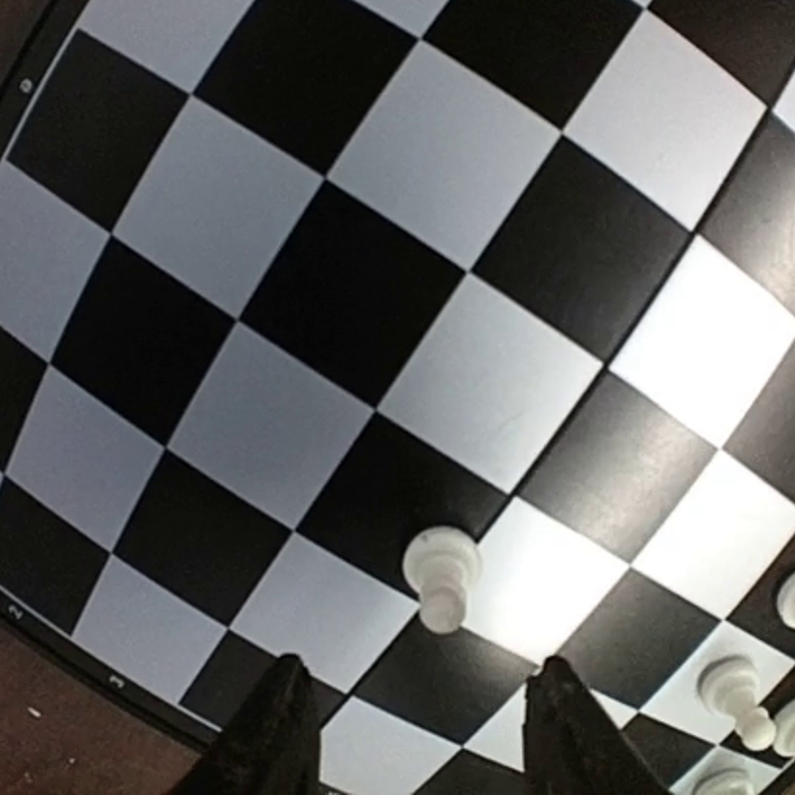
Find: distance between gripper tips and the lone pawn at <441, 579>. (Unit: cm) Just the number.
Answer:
2.5
